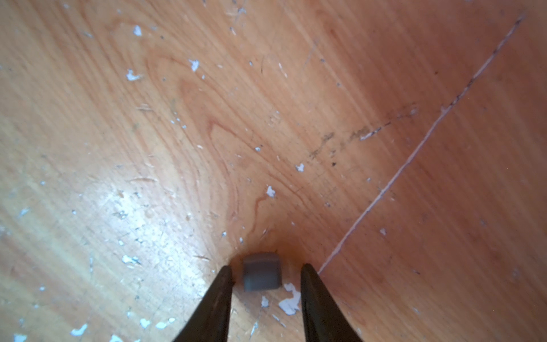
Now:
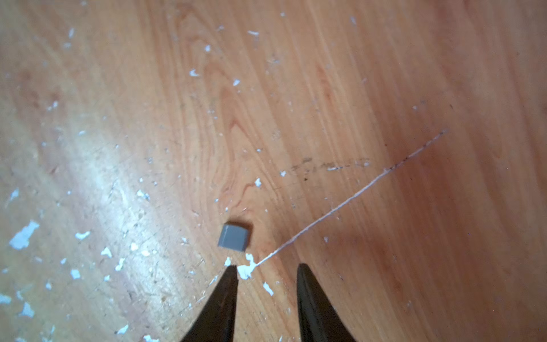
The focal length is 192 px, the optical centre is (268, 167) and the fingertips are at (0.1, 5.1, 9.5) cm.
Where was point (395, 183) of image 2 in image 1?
[462, 123]
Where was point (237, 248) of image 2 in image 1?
[271, 283]
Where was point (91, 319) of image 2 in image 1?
out of view
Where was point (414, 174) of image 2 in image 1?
[488, 99]
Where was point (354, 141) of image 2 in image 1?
[388, 85]
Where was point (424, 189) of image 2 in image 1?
[506, 115]
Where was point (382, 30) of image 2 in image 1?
out of view
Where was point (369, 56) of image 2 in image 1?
out of view
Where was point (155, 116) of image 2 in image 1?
[105, 155]
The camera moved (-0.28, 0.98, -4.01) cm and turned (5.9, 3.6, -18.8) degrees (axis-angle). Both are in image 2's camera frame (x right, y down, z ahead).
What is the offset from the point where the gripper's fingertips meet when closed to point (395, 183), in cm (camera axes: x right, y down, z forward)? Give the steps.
Match in image 1: (462, 123)
Lens distortion: small
With the camera's turn undone = (462, 123) rotated by (-5.9, -3.6, 18.8) degrees = (439, 204)
Parallax in x = 439 - 395 = 44 px
Pixels from centre = 439 - 268 = 171 px
Depth = (focal length * move right - pixels from centre * move ahead) / parallax = (192 * (-0.28) - 171 * (-4.01)) / 44 = (-53.76 - (-685.71)) / 44 = 631.95 / 44 = 14.4 cm
Right of the camera = (x - centre x) * depth / focal length = (395 - 268) * 14.4 / 192 = 9.5 cm
Down from the camera = (y - centre y) * depth / focal length = (183 - 167) * 14.4 / 192 = 1.2 cm
Offset = (right, down, depth) - fingertips = (9.5, 1.2, 14.4) - (0.1, 5.1, 9.5) = (9.4, -3.9, 4.9) cm
Is that point where the fingertips would close? no
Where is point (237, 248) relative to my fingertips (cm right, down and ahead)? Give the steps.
Match in image 1: (271, 283)
Lens distortion: small
With the camera's turn undone = (271, 283) rotated by (-5.9, -3.6, 18.8) degrees = (215, 305)
Parallax in y = 305 - 248 = 57 px
Pixels from centre = 305 - 167 = 138 px
Depth = (focal length * move down - pixels from centre * move ahead) / parallax = (192 * 0.98 - 138 * (-4.01)) / 57 = (188.16 - (-553.38)) / 57 = 741.54 / 57 = 13.0 cm
Right of the camera: about -2.1 cm
Down from the camera: about 5.2 cm
Offset = (right, down, depth) - fingertips = (-2.1, 5.2, 13.0) - (0.1, 5.1, 9.5) = (-2.2, 0.1, 3.5) cm
Is that point where the fingertips would close? no
